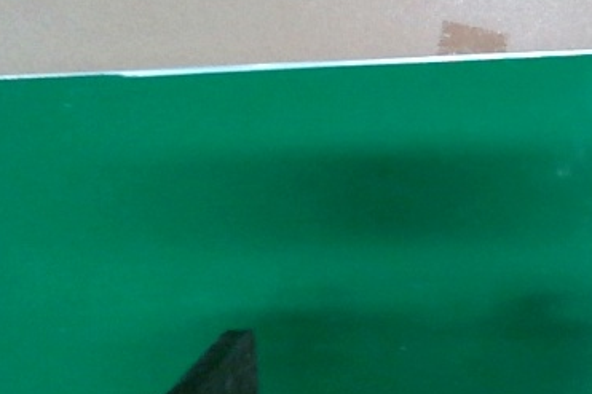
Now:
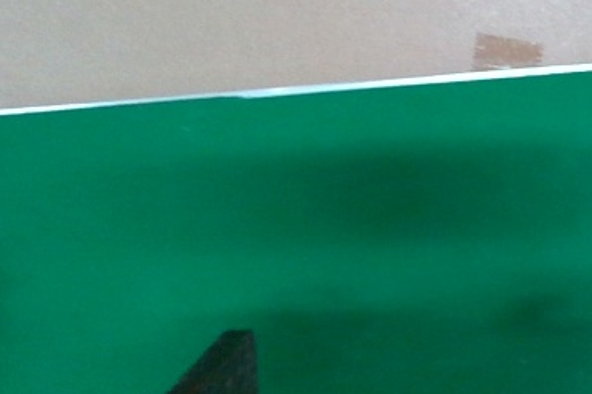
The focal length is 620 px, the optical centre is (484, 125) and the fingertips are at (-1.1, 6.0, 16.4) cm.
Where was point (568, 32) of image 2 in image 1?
[534, 23]
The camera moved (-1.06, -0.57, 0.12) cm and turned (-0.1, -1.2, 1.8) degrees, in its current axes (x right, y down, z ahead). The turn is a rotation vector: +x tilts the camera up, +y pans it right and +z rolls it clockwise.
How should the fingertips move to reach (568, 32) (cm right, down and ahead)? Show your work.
Same point in image 1: (534, 23)
Lens distortion: small
Corrected for the turn = (534, 23) rotated by (0.1, 1.2, -1.8) degrees = (544, 20)
Disparity in x = 544 - 568 = -24 px
Pixels from centre = 544 - 484 = 60 px
Depth = (focal length * move right - pixels from centre * move ahead) / disparity = (620 * (-1.06) - 60 * 0.12) / (-24) = (-657.2 - 7.2) / (-24) = -664.4 / (-24) = 27.7 cm
Right of the camera = (x - centre x) * depth / focal length = (568 - 484) * 27.7 / 620 = 3.8 cm
Down from the camera = (y - centre y) * depth / focal length = (32 - 125) * 27.7 / 620 = -4.2 cm
From the fingertips = (right, down, depth) - fingertips = (3.8, -4.2, 27.7) - (-1.1, 6.0, 16.4) = (4.9, -10.2, 11.3) cm
Between the fingers? no
